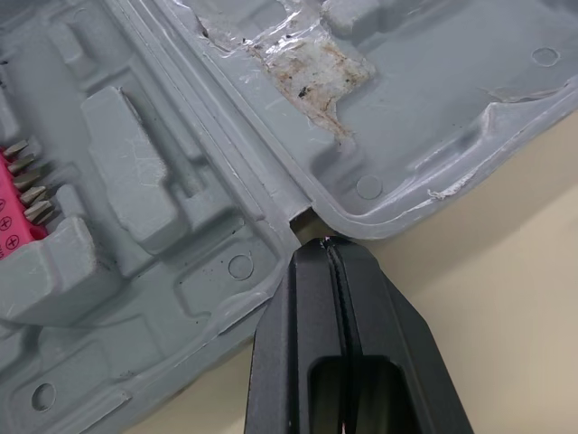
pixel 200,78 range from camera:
11.4 centimeters.
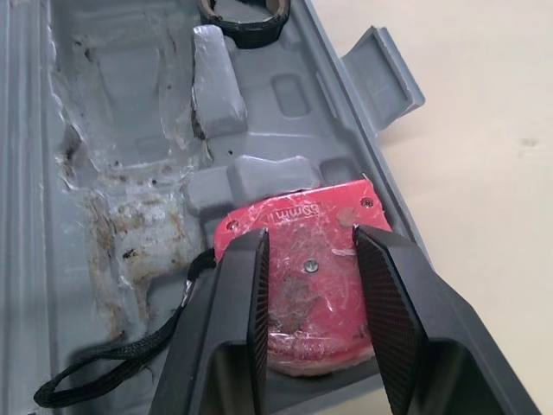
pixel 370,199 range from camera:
11.4 centimeters.
